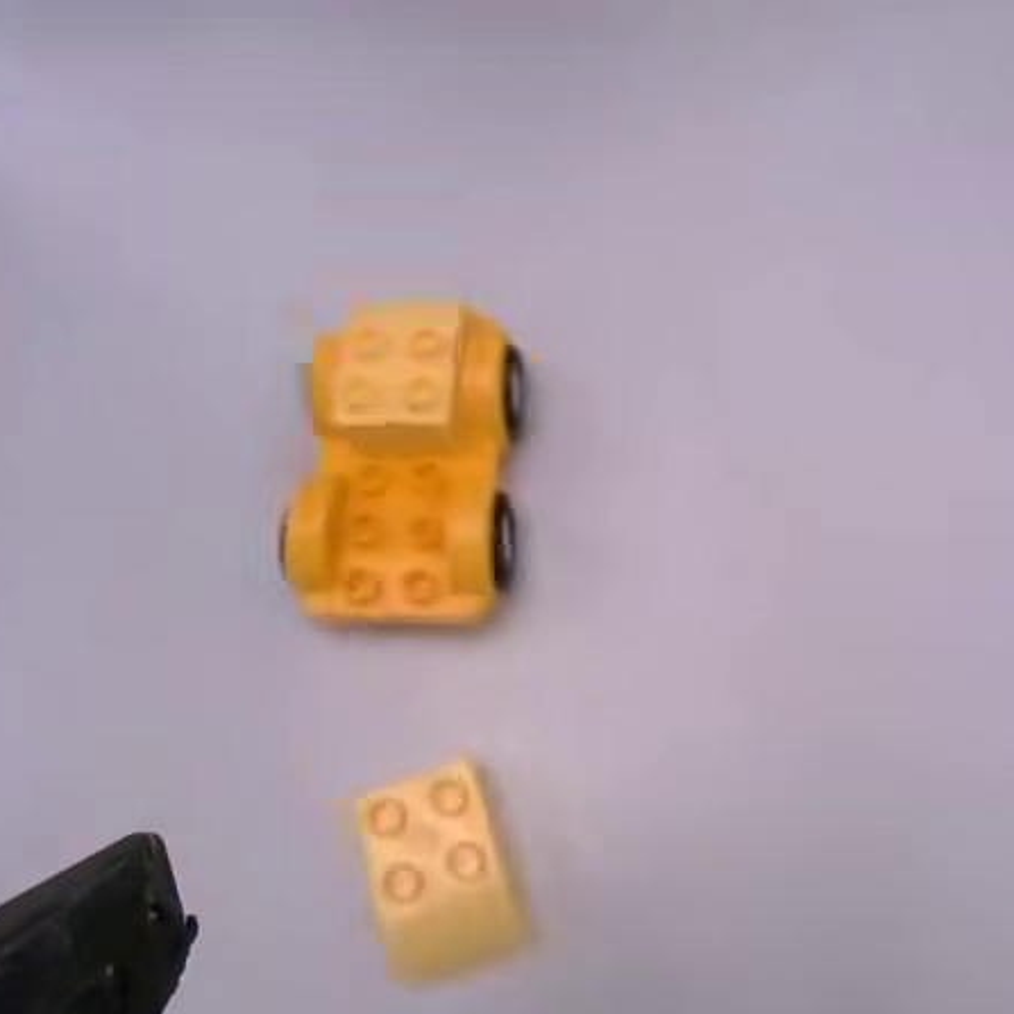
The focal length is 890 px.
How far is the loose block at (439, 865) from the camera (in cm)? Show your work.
Actual size ≈ 5.1 cm
Edges: (418, 777), (466, 973)
Apparent size = √((466 - 418)² + (973 - 777)²) = 202 px
Depth = focal length × actual size / apparent size = 890 × 5.1 / 202 = 22.5 cm
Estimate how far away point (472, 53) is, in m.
0.330
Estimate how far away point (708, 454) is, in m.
0.273
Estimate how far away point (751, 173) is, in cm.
30.8
